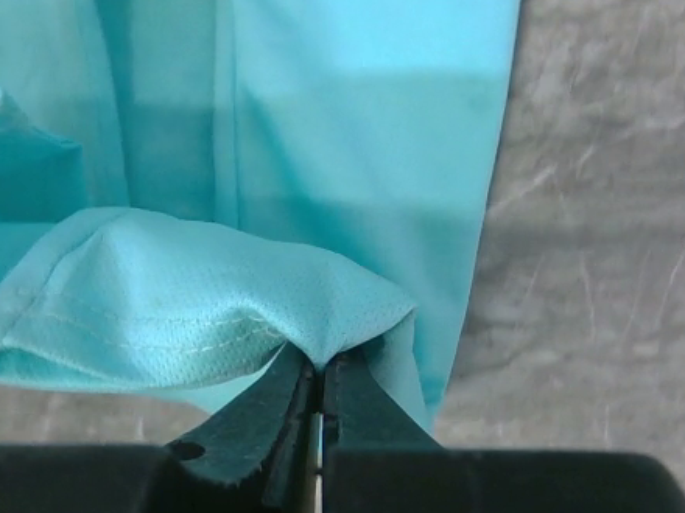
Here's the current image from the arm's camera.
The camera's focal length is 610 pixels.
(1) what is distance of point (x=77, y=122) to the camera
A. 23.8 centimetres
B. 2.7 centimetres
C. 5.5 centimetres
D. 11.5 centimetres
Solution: A
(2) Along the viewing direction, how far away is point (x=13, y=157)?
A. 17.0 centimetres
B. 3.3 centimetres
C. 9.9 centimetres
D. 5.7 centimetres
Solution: A
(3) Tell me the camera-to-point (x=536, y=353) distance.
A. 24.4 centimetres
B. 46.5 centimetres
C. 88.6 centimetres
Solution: A
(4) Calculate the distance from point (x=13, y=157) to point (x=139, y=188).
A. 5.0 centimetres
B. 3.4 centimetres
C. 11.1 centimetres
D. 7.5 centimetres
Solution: D
